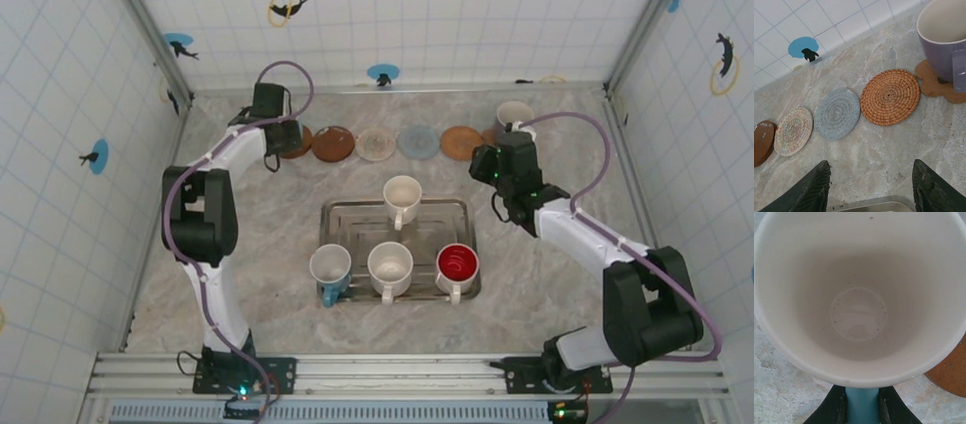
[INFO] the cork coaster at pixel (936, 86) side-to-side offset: 10.0 cm to the right.
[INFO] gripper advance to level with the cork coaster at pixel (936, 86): 17.7 cm.
